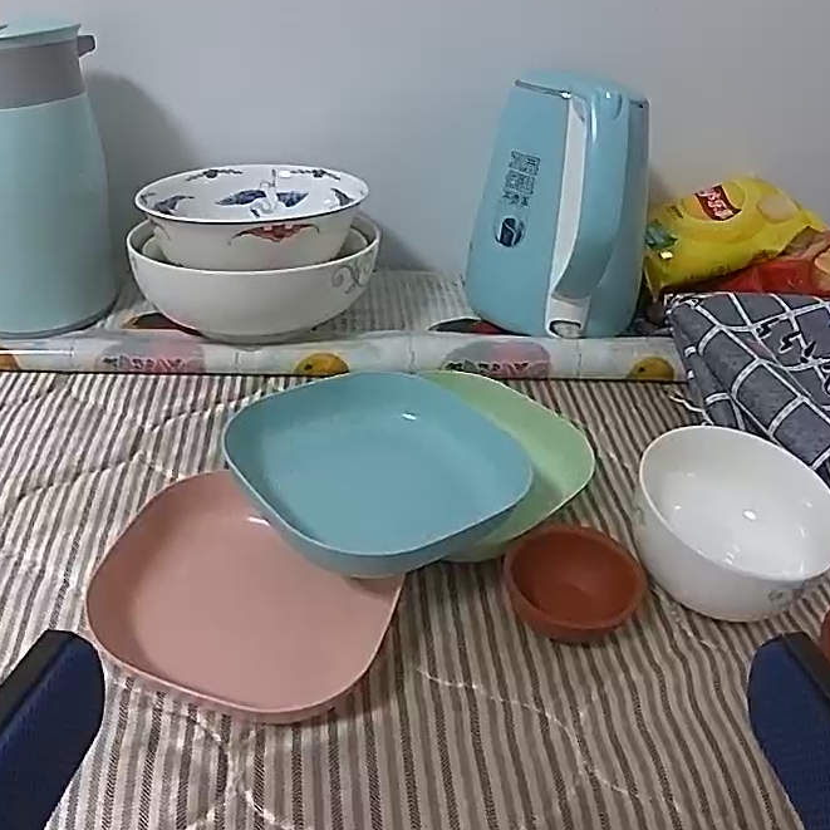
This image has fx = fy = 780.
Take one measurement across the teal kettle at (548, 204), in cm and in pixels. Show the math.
Actual size ≈ 12.9 cm
Endpoints: (481, 195), (644, 218)
Size in pixels = √((644 - 481)² + (218 - 195)²) = 165 px
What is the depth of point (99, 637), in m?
0.32
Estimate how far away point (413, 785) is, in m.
0.30
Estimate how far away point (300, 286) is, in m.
0.51
